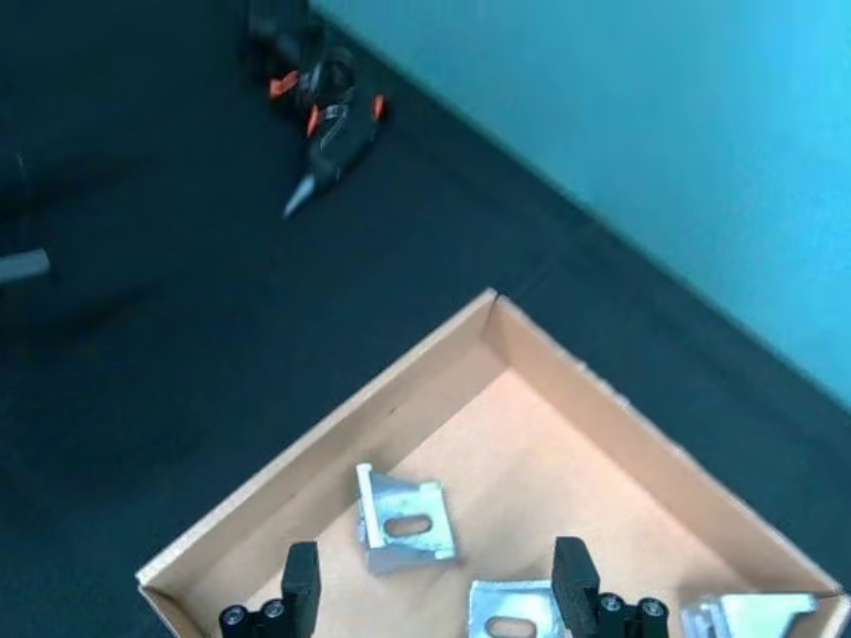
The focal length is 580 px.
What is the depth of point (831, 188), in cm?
51.2
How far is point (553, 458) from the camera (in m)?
0.291
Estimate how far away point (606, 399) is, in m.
0.271
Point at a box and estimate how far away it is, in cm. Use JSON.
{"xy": [540, 454], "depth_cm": 29.1}
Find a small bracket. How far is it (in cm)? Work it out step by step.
Location: (405, 532)
Edges: (395, 478), (412, 567)
Size in the image = √((412 − 395)² + (567 − 478)²) = 91 px
Real size ≈ 4.0 cm
Distance from the camera = focal length × real size ÷ size in the image = 580 × 4.0 ÷ 91 = 25.5 cm
